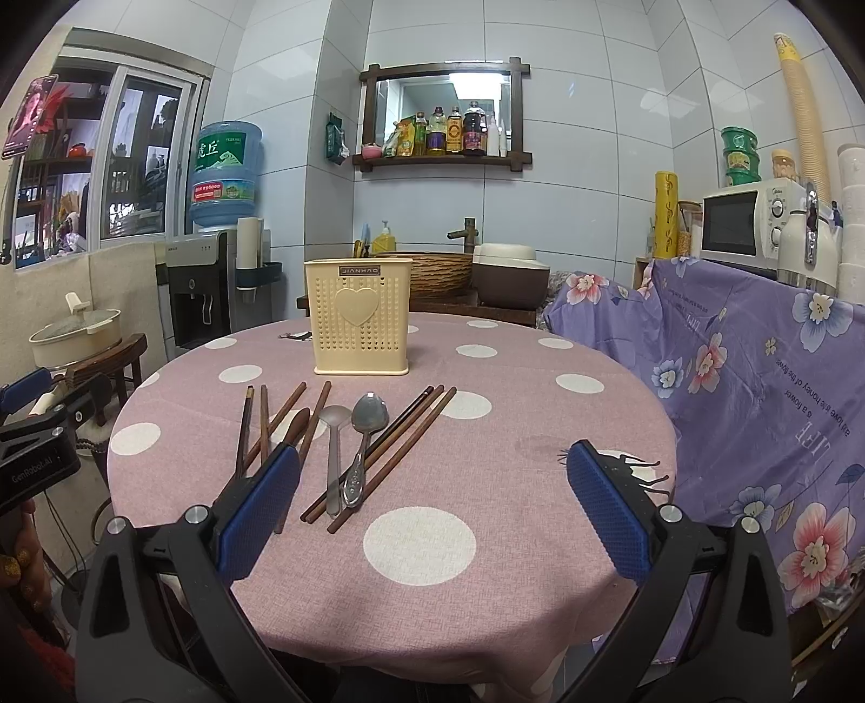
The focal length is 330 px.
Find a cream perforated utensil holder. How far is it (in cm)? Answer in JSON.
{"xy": [358, 317], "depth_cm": 42.3}
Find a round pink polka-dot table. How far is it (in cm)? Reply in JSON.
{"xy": [487, 411], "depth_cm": 36.1}
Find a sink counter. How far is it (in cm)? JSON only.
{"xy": [449, 282], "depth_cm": 104.9}
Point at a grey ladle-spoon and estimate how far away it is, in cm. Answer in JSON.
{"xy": [334, 455], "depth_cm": 26.8}
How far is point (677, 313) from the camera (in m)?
0.845
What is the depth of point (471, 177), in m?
1.267
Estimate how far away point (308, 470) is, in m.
0.249
